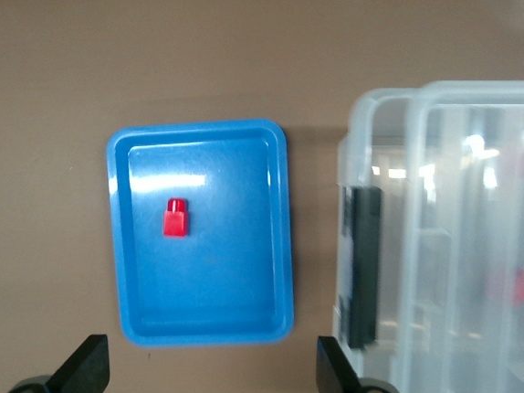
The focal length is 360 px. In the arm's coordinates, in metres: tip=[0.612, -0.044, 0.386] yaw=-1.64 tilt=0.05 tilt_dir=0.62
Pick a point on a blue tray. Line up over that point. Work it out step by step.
Blue tray: pixel (214, 285)
Where the gripper would land: (236, 250)
Offset right in the picture ≈ -0.035 m
Offset up in the picture ≈ -0.056 m
Picture right, in the arm's axes = (cos(yaw), sin(yaw)) = (cos(-1.64), sin(-1.64)) = (-0.069, -0.998)
Picture up, in the arm's axes = (-sin(yaw), cos(yaw)) = (0.998, -0.069)
Move = offset right * picture right + offset up * picture up = -0.035 * (-0.069, -0.998) + (-0.056) * (0.998, -0.069) = (-0.053, 0.039) m
Goal = tip + move = (0.612, -0.044) + (-0.053, 0.039) = (0.559, -0.005) m
Distance to move = sqrt((-0.053)^2 + 0.039^2) = 0.066 m
Lined up already (within 0.02 m)? 0.066 >= 0.02, so no
